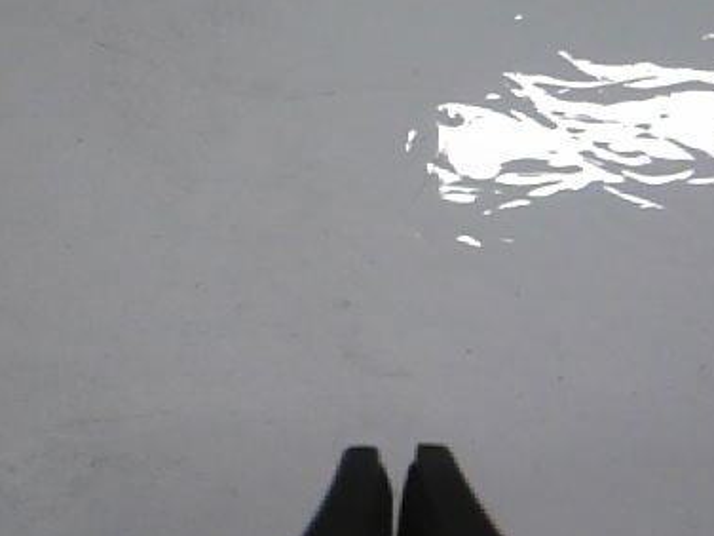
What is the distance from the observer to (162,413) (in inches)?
8.27

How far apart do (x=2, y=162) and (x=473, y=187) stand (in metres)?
0.11

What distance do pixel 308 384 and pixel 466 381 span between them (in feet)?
0.12

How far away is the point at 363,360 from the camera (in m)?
0.21

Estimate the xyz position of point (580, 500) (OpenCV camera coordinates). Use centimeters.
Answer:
(4.6, 4.8, 19.5)

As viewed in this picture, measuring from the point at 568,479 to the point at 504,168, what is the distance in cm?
7.3

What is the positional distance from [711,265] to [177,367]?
0.12 meters

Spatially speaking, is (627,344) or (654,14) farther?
(654,14)

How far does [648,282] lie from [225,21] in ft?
0.40

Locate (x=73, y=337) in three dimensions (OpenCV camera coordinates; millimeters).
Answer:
(-65, 16, 218)

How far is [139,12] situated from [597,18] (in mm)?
115

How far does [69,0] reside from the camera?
24.2 cm

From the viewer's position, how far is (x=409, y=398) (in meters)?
0.20

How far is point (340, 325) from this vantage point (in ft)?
0.70

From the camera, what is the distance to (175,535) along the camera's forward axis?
20.1cm

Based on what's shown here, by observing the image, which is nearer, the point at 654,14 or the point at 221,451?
the point at 221,451

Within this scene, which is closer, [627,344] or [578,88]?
[627,344]

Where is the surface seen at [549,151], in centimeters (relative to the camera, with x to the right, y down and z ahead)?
(4.6, -2.8, 22.0)

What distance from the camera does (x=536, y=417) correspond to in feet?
0.66

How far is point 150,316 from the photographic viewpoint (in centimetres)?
21.7

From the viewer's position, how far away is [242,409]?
20.8cm
